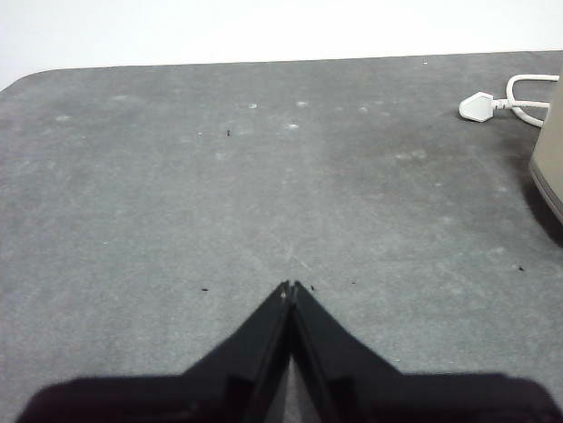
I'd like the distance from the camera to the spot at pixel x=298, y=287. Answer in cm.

12.5 cm

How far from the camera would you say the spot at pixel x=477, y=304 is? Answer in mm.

257 mm

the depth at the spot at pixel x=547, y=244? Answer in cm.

30.2 cm

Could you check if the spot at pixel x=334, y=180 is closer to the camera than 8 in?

no

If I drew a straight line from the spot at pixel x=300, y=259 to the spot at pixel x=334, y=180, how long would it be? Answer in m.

0.113 m

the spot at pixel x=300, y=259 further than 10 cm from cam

yes

